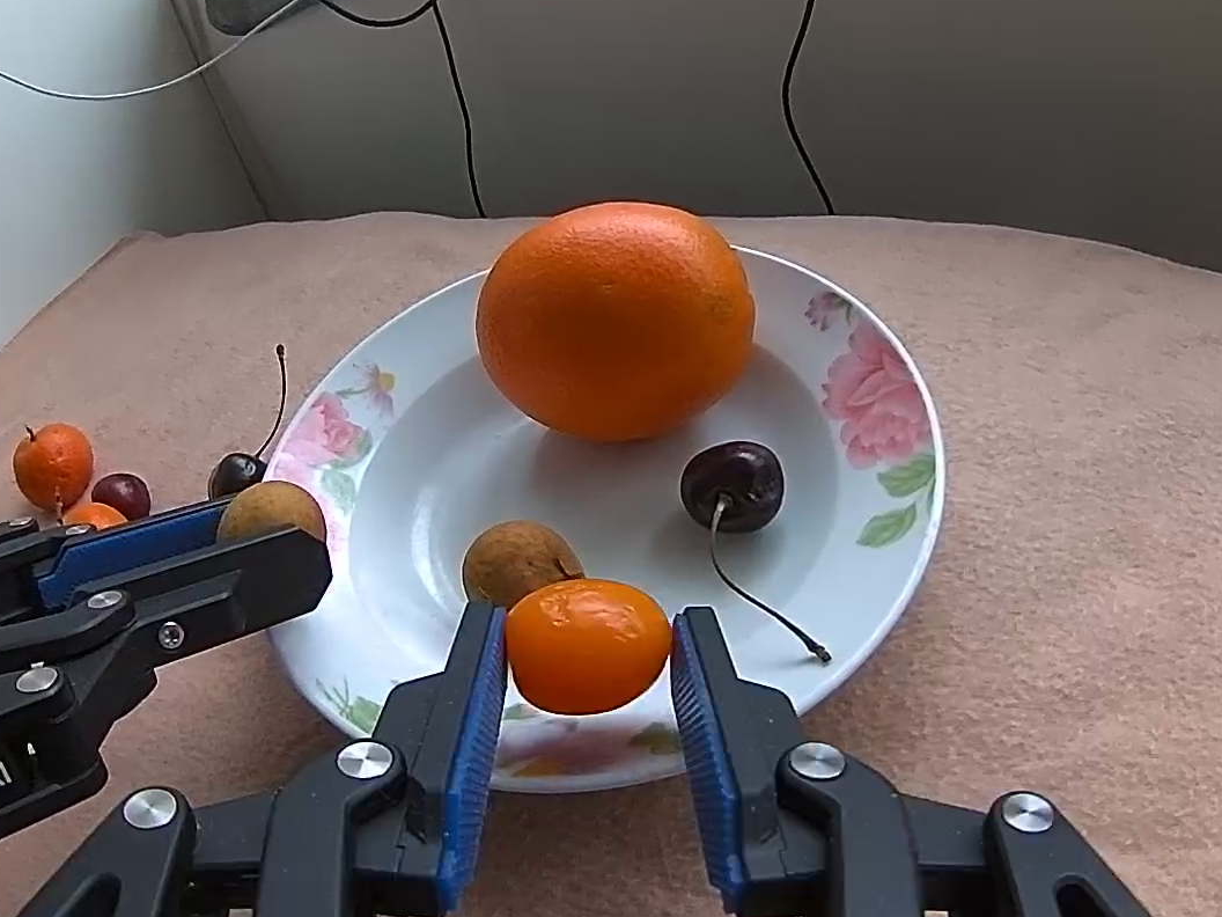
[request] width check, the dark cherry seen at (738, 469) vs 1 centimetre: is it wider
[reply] yes
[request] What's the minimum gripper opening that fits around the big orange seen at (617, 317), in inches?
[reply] approximately 2.9 inches
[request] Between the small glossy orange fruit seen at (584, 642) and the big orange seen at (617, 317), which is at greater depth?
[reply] the big orange
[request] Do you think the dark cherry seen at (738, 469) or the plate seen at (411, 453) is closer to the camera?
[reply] the dark cherry
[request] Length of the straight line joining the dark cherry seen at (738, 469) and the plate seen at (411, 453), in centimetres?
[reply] approximately 10.1 centimetres
